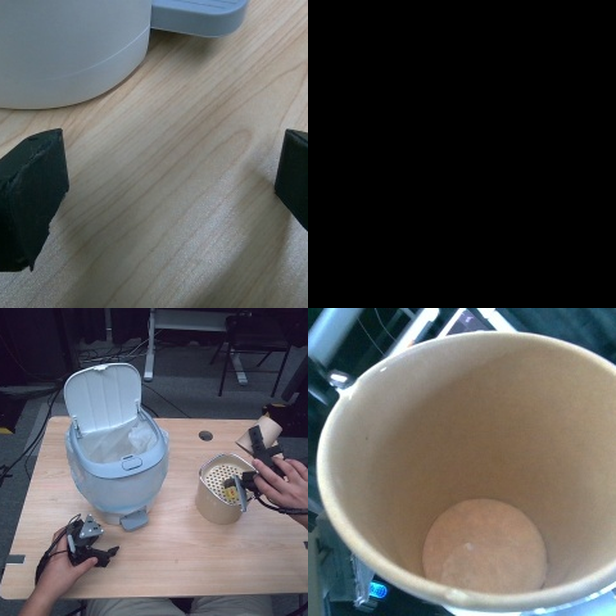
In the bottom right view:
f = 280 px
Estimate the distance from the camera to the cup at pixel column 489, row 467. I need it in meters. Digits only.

0.157

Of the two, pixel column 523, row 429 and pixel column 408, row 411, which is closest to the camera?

pixel column 408, row 411

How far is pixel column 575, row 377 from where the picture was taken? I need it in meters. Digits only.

0.088

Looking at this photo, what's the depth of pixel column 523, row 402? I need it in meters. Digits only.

0.109

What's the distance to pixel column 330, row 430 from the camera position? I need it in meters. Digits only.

0.068

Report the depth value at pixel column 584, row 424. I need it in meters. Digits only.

0.093

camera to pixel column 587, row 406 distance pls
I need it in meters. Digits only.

0.089

